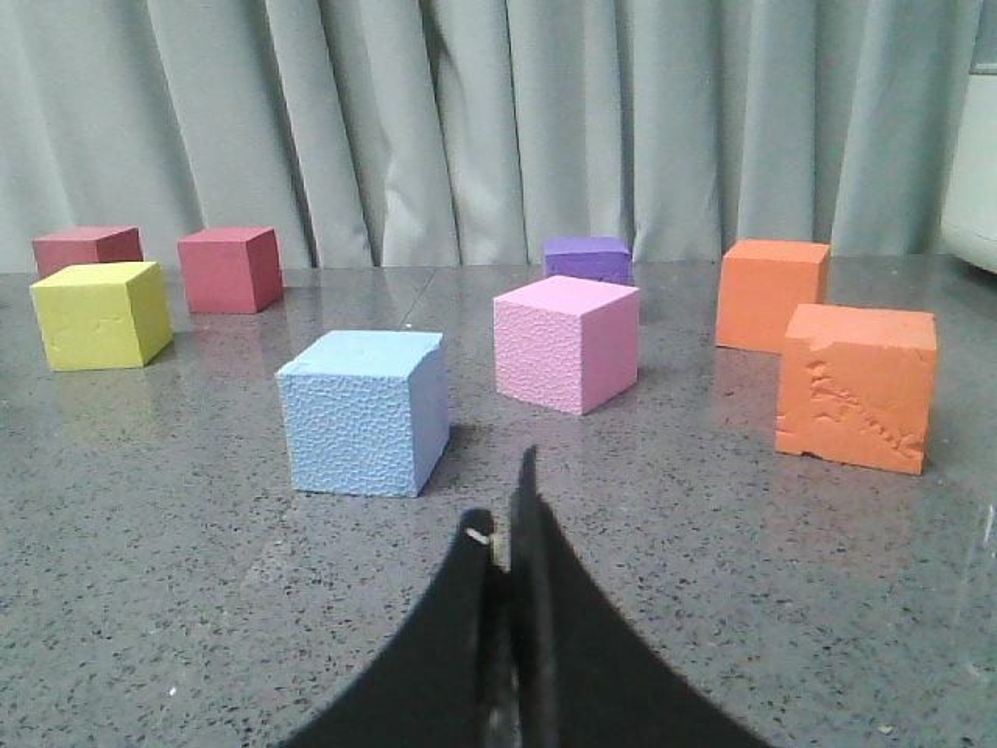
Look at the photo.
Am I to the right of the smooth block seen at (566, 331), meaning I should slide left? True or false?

False

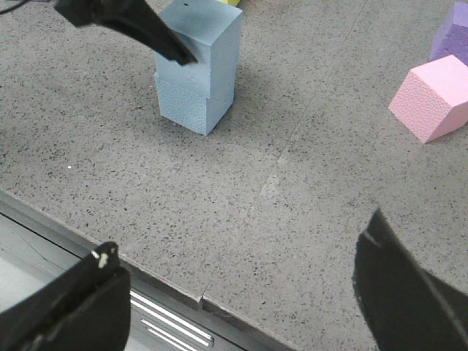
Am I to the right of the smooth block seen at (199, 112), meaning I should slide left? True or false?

True

